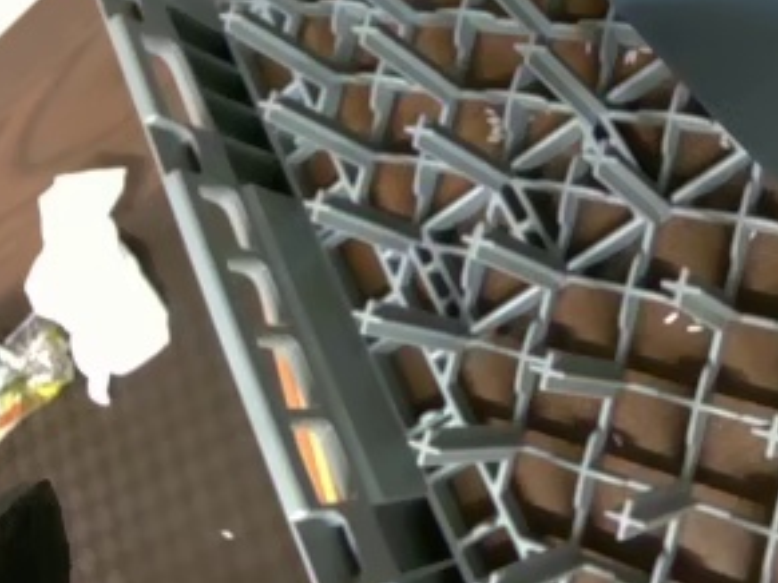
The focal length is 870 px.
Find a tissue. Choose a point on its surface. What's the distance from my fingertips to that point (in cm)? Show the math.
Where the fingertips would meet: pixel (476, 552), depth ≈ 9.5 cm
Tissue: pixel (92, 292), depth ≈ 49.3 cm
Forward = object depth - fingertip depth = 49.3 - 9.5 = 39.8 cm
Right of the fingertips ≈ -22.0 cm
Down from the fingertips ≈ -0.1 cm
Total distance = √(forward² + right² + down²) = √(39.8² + (-22.0)² + (-0.1)²) = 45.5 cm
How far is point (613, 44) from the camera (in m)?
0.387
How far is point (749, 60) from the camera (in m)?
0.163
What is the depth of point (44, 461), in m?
0.507
